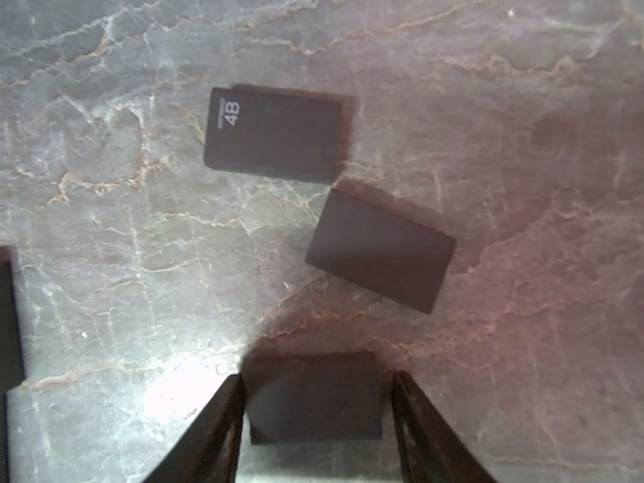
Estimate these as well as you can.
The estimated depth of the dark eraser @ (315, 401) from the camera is 0.090 m.
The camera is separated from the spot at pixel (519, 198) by 0.097 m.
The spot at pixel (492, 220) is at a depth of 0.097 m.
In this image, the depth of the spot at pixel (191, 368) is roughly 0.101 m.
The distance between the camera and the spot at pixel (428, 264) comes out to 0.089 m.
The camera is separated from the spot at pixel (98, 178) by 0.100 m.
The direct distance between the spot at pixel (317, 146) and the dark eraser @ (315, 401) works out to 0.079 m.
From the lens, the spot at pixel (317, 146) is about 0.089 m away.
